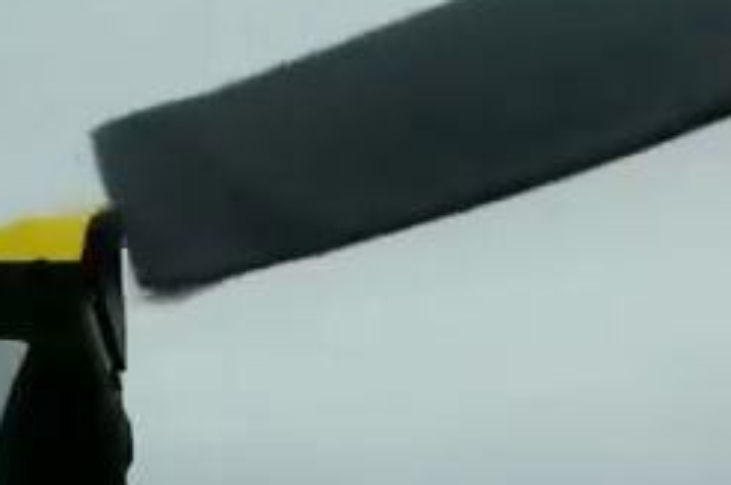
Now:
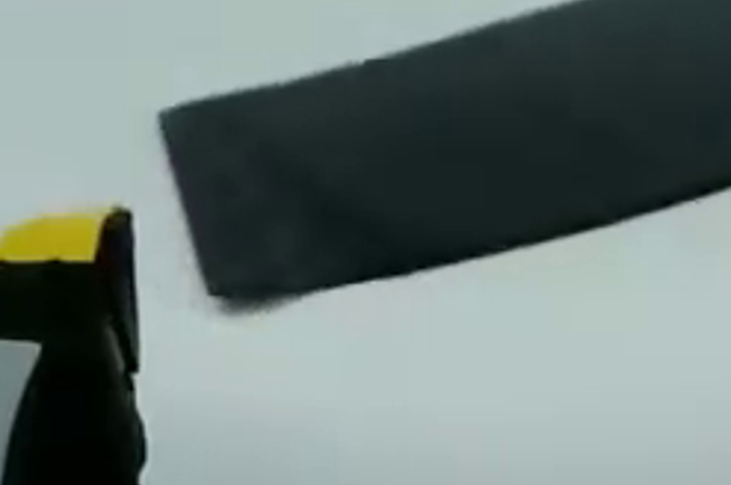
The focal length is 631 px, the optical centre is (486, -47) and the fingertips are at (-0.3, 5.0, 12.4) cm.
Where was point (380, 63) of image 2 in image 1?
[298, 65]
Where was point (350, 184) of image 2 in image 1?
[266, 179]
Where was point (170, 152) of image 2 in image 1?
[101, 164]
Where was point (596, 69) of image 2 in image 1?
[492, 56]
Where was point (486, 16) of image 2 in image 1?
[397, 12]
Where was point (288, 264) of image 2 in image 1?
[213, 253]
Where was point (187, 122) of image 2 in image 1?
[119, 135]
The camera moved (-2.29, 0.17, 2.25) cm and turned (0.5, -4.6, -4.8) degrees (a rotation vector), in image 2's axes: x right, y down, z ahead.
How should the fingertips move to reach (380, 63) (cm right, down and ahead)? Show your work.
In image 1: (298, 65)
Lens distortion: too large to triangulate
Estimated depth ≈ 24.0 cm
Right of the camera = (x - centre x) * depth / focal length = (380 - 486) * 24.0 / 631 = -4.0 cm
Down from the camera = (y - centre y) * depth / focal length = (63 - (-47)) * 24.0 / 631 = 4.2 cm
Offset = (right, down, depth) - fingertips = (-4.0, 4.2, 24.0) - (-0.3, 5.0, 12.4) = (-3.7, -0.8, 11.6) cm
Between the fingers? no
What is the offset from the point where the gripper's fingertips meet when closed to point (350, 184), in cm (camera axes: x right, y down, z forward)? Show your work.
In image 1: (266, 179)
Lens distortion: too large to triangulate
Estimated depth ≈ 18.7 cm
Right of the camera ≈ -4.3 cm
Down from the camera ≈ 7.3 cm
Offset = (right, down, depth) - fingertips = (-4.3, 7.3, 18.7) - (-0.3, 5.0, 12.4) = (-4.0, 2.3, 6.3) cm
Between the fingers? no
